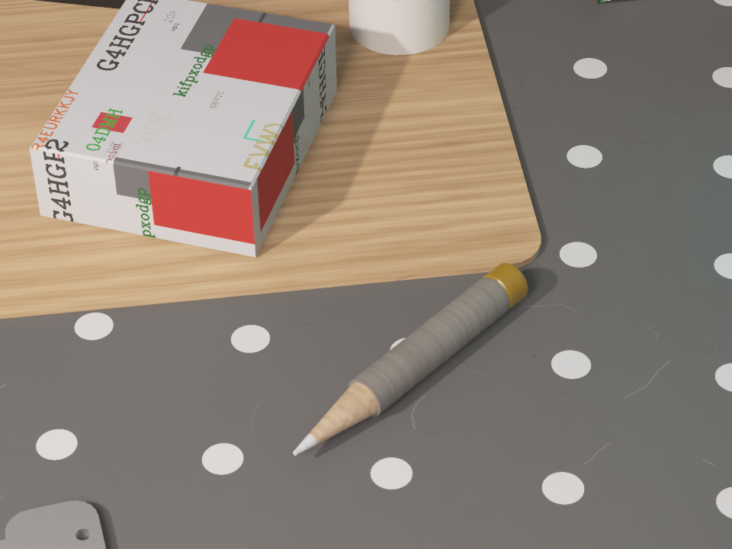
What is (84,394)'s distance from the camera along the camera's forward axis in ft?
1.84

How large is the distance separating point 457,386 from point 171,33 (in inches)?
6.25

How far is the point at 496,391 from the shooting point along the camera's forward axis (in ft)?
1.84

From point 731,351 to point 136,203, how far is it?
0.601 feet

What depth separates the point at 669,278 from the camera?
595 millimetres

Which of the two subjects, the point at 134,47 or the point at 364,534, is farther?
the point at 134,47

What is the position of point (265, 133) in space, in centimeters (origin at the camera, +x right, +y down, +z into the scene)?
(-3.0, -4.3, 59.8)

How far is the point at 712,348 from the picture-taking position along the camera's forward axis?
0.57 meters

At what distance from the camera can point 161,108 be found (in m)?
0.61

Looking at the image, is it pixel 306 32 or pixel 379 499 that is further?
pixel 306 32

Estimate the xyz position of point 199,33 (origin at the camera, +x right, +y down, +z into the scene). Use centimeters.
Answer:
(-5.4, -7.8, 63.5)

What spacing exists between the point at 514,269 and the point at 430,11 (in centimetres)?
12.3

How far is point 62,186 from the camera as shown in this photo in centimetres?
60.2

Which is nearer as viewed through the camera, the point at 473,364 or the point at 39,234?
the point at 473,364

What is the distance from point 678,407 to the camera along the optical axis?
0.56 meters

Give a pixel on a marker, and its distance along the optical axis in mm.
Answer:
[422,352], 557 mm

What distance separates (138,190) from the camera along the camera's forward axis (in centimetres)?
59.4

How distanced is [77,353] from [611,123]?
0.641ft
